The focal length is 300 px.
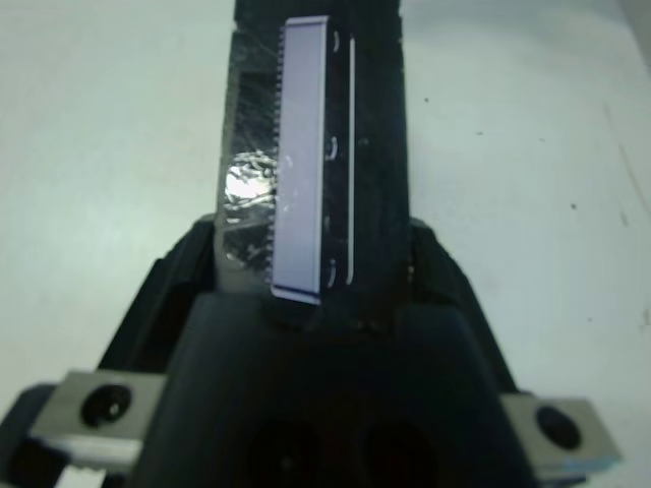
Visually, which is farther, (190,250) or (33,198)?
(33,198)

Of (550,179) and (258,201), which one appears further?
(550,179)

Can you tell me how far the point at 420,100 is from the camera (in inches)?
6.07

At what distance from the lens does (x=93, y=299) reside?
112 mm

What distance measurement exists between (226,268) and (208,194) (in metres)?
0.06

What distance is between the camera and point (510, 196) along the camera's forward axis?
14.4 centimetres

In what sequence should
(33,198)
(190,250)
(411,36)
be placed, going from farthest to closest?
(411,36), (33,198), (190,250)

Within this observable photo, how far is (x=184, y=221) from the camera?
0.409 feet

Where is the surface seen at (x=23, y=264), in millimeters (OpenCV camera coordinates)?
(-109, 7, 111)

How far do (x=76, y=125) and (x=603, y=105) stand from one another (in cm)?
28.3

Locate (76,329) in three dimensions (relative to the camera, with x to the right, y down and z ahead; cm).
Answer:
(-8.5, 3.1, 10.8)

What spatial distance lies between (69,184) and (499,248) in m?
0.19

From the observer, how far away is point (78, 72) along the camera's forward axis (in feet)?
0.46

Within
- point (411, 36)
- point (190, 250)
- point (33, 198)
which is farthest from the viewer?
point (411, 36)

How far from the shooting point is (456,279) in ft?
0.27

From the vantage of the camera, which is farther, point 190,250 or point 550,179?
point 550,179

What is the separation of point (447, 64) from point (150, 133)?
15.7 cm

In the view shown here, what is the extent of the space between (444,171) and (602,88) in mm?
134

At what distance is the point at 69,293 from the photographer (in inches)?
4.38

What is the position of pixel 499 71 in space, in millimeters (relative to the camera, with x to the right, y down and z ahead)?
(105, -97, 165)

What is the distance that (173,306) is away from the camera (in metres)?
0.07

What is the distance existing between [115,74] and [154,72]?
18mm

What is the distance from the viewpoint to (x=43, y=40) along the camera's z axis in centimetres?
14.2
